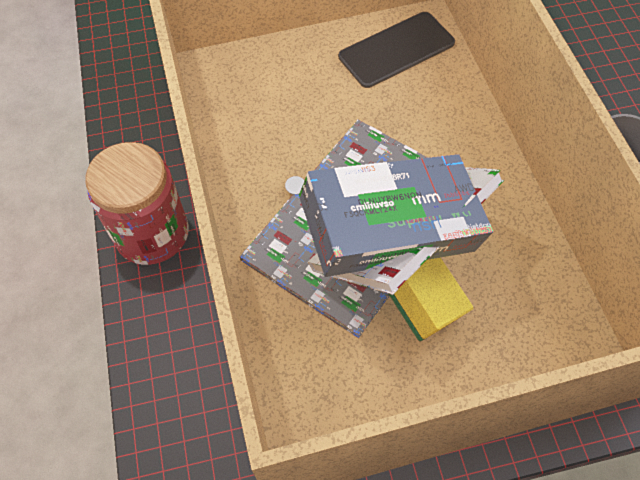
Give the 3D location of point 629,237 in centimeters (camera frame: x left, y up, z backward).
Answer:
(-29.4, 0.2, -65.8)

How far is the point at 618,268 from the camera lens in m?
0.691

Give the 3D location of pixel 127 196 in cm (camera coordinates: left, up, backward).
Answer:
(18.8, 4.3, -67.8)

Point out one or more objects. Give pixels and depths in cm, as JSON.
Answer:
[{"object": "coin", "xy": [294, 185], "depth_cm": 80.9}, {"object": "box", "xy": [391, 212], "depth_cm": 64.3}]

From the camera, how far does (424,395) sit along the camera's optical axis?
701 mm

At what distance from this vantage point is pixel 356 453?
55.7 centimetres

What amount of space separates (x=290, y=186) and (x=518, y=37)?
30.8 centimetres

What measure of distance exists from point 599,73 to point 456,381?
1.546 feet

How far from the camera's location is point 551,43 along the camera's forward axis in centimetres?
71.3

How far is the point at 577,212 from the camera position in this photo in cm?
74.5

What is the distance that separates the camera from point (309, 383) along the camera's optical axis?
2.325 feet

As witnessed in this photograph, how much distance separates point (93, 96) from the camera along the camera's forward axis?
0.900 metres

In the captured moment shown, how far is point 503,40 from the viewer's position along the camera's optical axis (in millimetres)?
820

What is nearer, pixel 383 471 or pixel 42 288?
pixel 383 471

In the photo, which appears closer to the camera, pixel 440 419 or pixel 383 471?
pixel 440 419

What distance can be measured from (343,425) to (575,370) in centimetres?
24.4

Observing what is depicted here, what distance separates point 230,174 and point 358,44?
0.842 feet

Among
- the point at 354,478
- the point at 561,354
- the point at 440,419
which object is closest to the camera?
the point at 440,419
